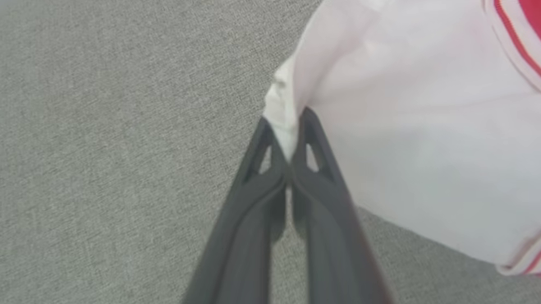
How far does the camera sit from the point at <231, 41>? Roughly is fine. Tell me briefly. Maybe 22 cm.
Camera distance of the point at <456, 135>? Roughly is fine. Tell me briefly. Estimated at 16 cm.
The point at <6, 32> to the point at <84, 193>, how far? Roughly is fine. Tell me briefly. Around 15 cm, point to point.
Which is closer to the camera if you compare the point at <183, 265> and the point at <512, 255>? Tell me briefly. I'd say the point at <512, 255>.
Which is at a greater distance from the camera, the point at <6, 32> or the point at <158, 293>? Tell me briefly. The point at <6, 32>, it's more distant.
